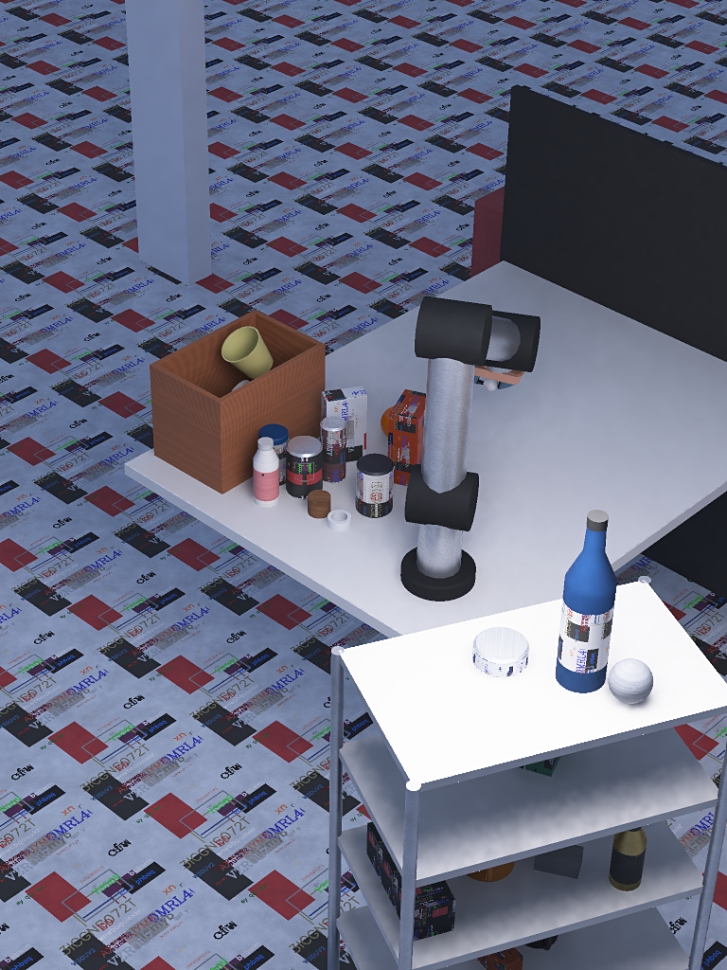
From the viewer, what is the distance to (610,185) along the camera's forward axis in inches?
173.95

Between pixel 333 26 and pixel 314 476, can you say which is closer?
pixel 314 476

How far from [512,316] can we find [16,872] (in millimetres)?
1487

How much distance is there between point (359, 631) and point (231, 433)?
2.830 ft

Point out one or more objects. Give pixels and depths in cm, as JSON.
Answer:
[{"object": "can", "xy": [333, 448], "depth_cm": 393.7}]

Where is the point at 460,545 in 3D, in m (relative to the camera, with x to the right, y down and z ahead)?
(0.181, 0.112, 3.675)

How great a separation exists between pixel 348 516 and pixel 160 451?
1.454ft

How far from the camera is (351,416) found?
3987 mm

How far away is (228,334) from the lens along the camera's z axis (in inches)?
160.04

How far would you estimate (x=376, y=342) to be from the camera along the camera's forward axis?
14.560 ft

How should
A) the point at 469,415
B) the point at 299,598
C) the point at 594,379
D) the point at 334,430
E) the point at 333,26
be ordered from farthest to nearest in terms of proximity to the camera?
the point at 333,26, the point at 299,598, the point at 594,379, the point at 334,430, the point at 469,415

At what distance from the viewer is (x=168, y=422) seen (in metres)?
3.97

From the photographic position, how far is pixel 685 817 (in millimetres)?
4118

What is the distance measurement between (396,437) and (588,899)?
3.735 ft

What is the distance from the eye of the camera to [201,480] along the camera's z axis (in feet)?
13.07

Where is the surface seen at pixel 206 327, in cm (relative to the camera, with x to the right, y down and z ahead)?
(-45.2, -45.5, 568.4)

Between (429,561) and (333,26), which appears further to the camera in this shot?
(333,26)

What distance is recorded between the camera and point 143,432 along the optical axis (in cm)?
524.1
